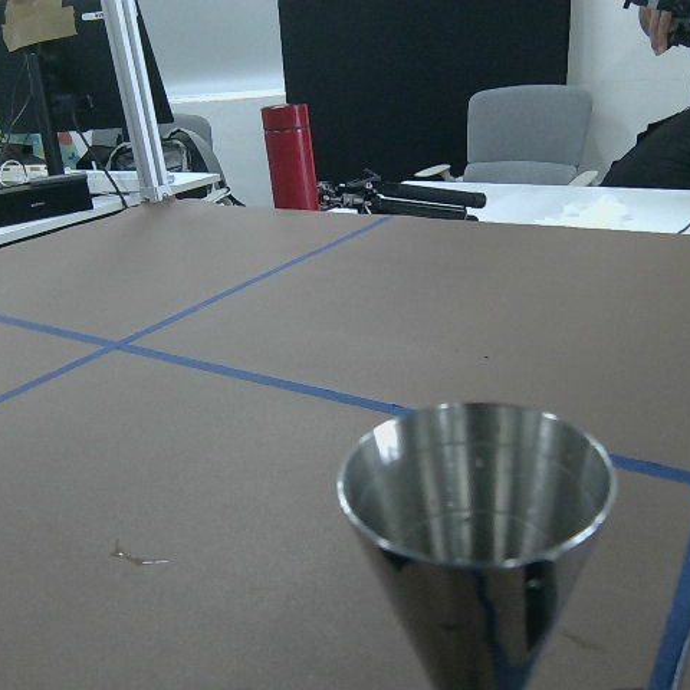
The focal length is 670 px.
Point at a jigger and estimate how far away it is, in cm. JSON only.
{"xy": [475, 503], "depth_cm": 13.6}
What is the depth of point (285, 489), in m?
0.315
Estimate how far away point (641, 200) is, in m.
1.199
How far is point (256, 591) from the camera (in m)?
0.256
